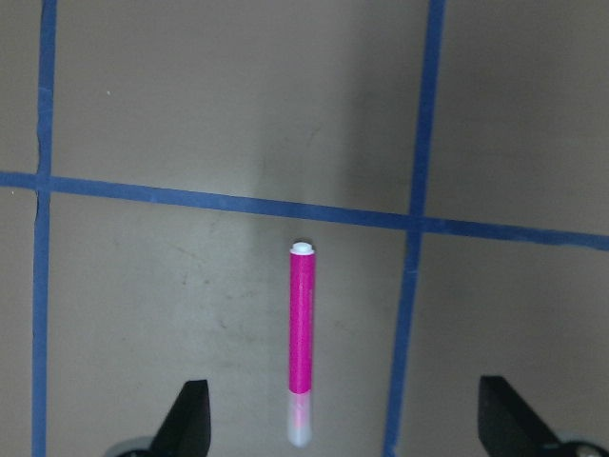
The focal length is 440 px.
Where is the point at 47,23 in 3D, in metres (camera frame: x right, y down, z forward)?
(-0.159, -0.126, 0.268)

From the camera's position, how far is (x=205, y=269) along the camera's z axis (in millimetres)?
282

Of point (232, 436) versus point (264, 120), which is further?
point (232, 436)

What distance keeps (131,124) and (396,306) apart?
0.201m

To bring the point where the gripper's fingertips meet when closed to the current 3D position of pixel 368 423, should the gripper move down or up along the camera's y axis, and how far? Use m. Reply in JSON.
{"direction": "down", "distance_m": 0.071}

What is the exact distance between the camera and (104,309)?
289 mm

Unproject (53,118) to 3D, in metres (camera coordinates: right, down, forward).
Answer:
(-0.158, -0.070, 0.274)

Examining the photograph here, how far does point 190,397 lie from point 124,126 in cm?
19.7

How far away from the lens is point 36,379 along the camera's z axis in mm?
299

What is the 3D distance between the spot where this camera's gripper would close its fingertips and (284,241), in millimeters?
131

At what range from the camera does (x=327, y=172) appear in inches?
10.72

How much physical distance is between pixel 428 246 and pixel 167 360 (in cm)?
18.5

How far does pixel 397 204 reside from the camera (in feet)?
0.898

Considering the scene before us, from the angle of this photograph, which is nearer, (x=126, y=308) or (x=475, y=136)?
(x=475, y=136)

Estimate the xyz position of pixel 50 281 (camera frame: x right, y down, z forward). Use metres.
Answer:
(-0.167, 0.033, 0.288)

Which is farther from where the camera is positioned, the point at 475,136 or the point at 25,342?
the point at 25,342

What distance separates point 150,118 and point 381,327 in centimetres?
19.5

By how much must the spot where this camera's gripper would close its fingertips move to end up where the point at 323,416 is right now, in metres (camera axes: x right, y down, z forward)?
(-0.002, 0.067, 0.134)

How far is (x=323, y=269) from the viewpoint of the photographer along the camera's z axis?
0.280 m

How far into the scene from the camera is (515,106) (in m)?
0.265

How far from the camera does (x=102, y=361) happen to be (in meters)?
0.293

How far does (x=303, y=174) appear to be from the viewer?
273 millimetres

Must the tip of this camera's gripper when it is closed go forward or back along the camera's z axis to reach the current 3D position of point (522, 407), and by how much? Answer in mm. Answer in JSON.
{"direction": "back", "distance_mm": 38}

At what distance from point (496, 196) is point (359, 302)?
107 millimetres

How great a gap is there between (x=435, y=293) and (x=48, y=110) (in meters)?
0.269
